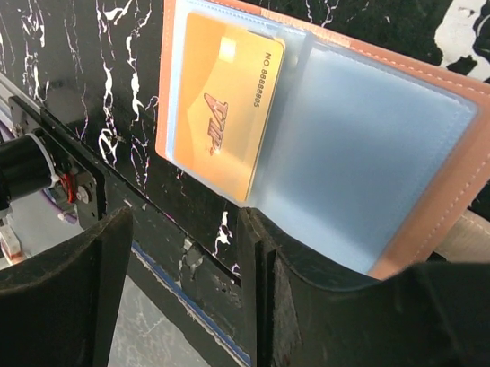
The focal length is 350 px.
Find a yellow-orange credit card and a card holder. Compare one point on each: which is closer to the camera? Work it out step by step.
Yellow-orange credit card: at (231, 65), depth ~ 16.1 cm
Card holder: at (363, 136), depth ~ 13.1 cm
Compare the depths: 13.1 < 16.1
Closer to the camera: card holder
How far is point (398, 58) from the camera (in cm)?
11.9
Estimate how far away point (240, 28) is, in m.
0.151
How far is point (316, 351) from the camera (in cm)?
6.0
